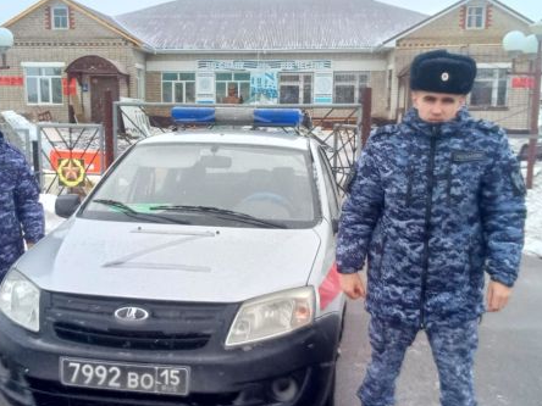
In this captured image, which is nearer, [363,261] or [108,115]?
[363,261]

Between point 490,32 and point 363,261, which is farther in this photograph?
point 490,32

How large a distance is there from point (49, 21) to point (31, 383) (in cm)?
3083

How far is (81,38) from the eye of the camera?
1218 inches

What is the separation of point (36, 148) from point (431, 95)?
10.1 m

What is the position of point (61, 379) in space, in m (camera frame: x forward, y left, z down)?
(2.87, 0.92, 0.78)

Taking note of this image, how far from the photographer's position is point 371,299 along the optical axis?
10.1ft

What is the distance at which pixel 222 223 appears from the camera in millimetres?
3764

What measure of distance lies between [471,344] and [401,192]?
75 centimetres

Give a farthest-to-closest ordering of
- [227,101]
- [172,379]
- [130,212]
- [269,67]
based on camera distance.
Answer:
[269,67] > [227,101] > [130,212] > [172,379]

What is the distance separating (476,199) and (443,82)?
0.52 m

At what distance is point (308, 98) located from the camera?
110 ft

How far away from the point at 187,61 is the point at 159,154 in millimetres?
29406

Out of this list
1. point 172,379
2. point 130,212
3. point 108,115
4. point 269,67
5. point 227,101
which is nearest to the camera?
point 172,379

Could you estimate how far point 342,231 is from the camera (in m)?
3.07

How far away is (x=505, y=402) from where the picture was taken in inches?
161

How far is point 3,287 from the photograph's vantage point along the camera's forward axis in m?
3.31

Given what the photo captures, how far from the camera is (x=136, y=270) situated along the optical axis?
3126mm

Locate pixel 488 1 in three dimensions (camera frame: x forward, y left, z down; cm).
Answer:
(3049, -968, -894)

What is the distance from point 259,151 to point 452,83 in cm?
187

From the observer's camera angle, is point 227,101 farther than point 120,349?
Yes

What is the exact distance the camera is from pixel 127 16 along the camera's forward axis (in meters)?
37.9

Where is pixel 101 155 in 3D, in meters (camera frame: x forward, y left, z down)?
(11.44, 2.92, -0.82)
